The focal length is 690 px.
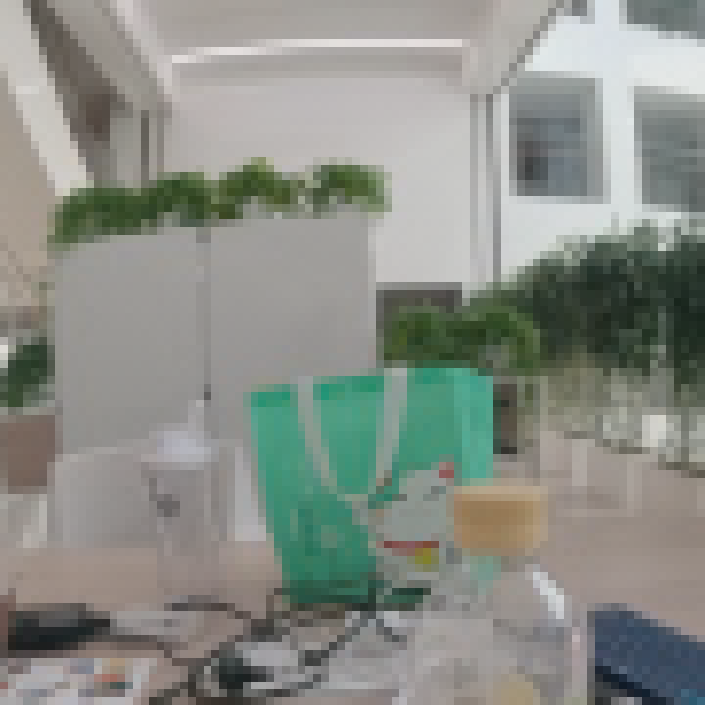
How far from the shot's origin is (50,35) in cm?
641.2

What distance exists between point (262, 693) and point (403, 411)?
32.8 centimetres

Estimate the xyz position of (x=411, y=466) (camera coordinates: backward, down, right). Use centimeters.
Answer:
(-71.4, 11.8, 6.1)

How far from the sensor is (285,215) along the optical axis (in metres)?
3.342

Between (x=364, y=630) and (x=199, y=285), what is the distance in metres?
2.725

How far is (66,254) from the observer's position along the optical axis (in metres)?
3.154

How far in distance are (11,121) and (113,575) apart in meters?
6.677

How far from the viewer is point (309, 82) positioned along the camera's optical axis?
758.3cm

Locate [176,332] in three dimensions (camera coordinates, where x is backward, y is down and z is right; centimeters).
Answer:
(-316.1, -12.3, -82.5)

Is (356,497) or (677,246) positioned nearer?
(356,497)

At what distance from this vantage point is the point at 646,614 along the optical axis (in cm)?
60.2

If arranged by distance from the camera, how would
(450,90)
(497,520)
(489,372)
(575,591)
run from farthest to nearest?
(450,90)
(489,372)
(575,591)
(497,520)

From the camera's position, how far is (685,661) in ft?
1.576

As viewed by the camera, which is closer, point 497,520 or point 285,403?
point 497,520

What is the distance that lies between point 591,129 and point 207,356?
5.249 metres

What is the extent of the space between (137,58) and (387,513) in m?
7.454

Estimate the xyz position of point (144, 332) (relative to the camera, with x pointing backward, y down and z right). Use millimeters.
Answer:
(-3155, -132, -980)

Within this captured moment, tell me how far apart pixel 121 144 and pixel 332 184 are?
5205 mm

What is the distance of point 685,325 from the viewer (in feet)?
11.566

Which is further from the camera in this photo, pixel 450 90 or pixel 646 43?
pixel 450 90

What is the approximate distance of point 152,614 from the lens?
690 millimetres

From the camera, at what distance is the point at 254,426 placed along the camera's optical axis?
76.8cm

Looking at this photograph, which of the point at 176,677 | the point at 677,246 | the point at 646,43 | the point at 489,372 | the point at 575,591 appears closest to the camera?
the point at 176,677
